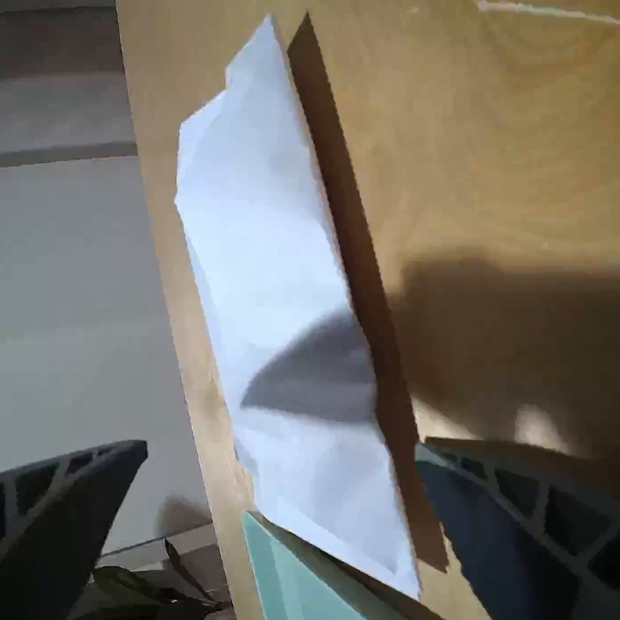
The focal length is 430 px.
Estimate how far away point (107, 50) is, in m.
1.631
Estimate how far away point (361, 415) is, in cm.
12.0
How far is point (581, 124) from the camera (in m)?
0.066
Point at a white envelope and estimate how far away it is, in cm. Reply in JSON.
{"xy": [292, 354], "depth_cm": 12.9}
